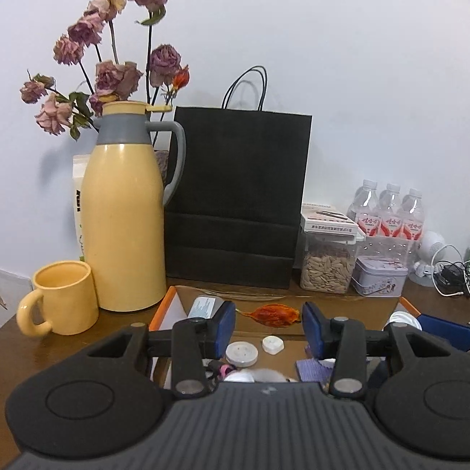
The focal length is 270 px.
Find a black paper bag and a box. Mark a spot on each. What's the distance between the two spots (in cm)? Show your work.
Black paper bag: pixel (232, 214), depth ≈ 48.7 cm
Box: pixel (375, 278), depth ≈ 50.5 cm
Difference in the image plane ≈ 30.3 cm
Depth difference = 50.5 - 48.7 = 1.8 cm
Distance = √(difference in the image plane² + depth difference²) = √(30.3² + 1.8²) = 30.4 cm
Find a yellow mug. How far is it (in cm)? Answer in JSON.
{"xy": [63, 293], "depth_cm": 26.8}
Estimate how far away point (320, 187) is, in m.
0.589
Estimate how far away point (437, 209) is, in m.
0.611
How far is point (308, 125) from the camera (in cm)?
43.3
